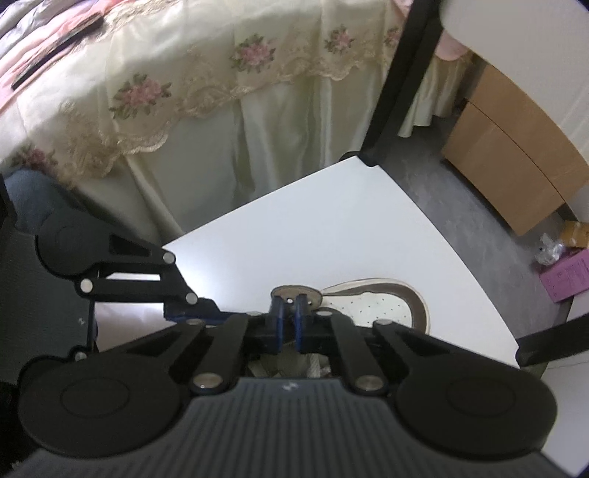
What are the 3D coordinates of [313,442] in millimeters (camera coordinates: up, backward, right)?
(-34, -36, 4)

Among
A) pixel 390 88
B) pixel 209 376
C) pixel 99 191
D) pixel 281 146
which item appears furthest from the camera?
pixel 281 146

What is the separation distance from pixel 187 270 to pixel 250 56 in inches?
10.76

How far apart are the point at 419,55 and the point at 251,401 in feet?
0.89

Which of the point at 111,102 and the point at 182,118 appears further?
the point at 182,118

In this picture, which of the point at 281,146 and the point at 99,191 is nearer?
the point at 99,191

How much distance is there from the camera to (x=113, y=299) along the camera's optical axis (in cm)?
12.4

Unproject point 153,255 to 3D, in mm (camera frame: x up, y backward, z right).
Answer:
(-10, -148, -78)

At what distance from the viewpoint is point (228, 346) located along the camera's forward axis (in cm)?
7.6

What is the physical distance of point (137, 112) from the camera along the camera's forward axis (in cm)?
25.7

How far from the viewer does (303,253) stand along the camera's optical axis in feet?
0.86

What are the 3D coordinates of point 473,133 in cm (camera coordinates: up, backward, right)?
(30.2, -62.3, 54.1)

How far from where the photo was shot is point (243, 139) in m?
0.39

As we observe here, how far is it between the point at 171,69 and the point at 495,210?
3.227ft

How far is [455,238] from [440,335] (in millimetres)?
605

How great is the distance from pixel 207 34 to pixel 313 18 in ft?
0.52

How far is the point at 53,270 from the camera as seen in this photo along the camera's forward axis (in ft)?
0.35

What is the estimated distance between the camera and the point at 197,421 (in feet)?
0.13

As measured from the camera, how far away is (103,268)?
0.424 feet

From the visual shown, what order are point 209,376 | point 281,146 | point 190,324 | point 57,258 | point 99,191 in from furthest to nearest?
point 281,146
point 99,191
point 57,258
point 190,324
point 209,376

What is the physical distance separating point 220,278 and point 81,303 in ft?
0.48

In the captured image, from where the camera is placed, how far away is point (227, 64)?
287 millimetres

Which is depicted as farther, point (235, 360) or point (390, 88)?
point (390, 88)
